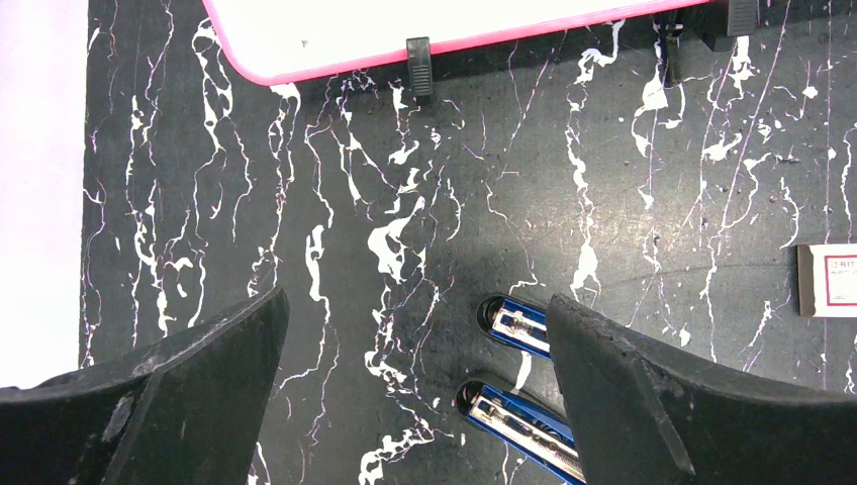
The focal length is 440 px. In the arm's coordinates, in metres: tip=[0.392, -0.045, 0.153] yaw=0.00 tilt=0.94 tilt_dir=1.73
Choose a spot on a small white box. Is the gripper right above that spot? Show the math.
Small white box: at (826, 260)
Going straight down, the gripper lands at: (460, 284)
Error right in the image: about 0.195 m
Error up in the image: about 0.015 m
Image right, in the arm's axes = (cos(yaw), sin(yaw)) = (cos(0.00), sin(0.00)) = (1.000, 0.000)
Image up, in the arm's axes = (-sin(yaw), cos(yaw)) = (0.000, 1.000)
Move = error right * image right + error up * image up = 0.195 * (1.000, 0.000) + 0.015 * (0.000, 1.000) = (0.195, 0.015) m
Target = tip + move = (0.392, -0.045) + (0.195, 0.015) = (0.587, -0.030) m
Length of the move = sqrt(0.195^2 + 0.015^2) = 0.196 m
Lined up (within 0.02 m)? 0.196 >= 0.02, so no
